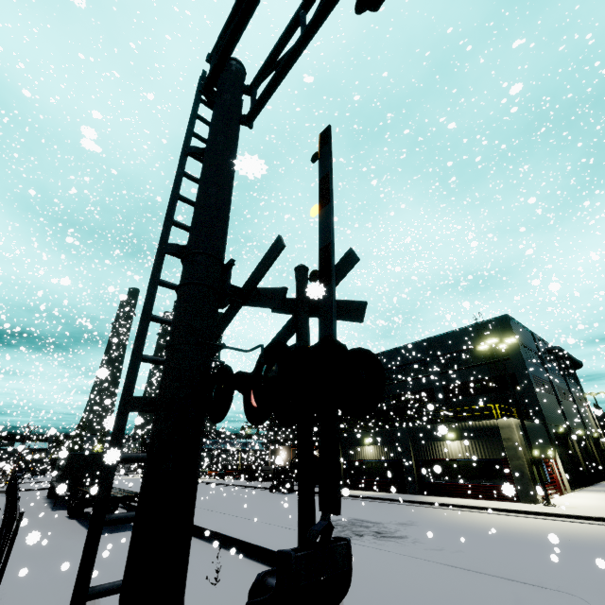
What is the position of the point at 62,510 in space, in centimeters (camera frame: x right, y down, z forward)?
(-1817, 1581, 2294)

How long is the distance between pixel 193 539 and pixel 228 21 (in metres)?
18.2

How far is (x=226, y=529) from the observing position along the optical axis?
43.5 ft

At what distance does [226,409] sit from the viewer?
11.6ft

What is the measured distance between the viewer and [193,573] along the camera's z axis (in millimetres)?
9656

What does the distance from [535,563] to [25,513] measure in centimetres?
2915

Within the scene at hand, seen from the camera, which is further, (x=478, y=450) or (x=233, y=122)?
(x=478, y=450)

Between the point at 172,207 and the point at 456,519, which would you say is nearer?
the point at 172,207

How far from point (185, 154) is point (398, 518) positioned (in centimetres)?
1948

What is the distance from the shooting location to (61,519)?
19.4 m

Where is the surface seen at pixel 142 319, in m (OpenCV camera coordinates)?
(-1.77, 0.18, 3.35)

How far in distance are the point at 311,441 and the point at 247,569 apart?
9.95m

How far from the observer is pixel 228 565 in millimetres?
10281

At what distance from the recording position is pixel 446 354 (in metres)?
33.3

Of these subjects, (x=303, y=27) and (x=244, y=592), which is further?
(x=244, y=592)

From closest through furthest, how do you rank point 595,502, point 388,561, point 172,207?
1. point 172,207
2. point 388,561
3. point 595,502

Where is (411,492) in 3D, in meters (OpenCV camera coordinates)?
(8.69, 15.08, 24.06)

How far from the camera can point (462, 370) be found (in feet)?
104

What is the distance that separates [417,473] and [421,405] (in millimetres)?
9707

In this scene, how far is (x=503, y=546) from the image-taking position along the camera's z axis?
10.9 m

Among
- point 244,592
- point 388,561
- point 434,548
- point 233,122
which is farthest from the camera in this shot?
point 434,548

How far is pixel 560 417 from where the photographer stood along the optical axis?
29484mm

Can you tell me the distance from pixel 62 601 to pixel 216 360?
874cm
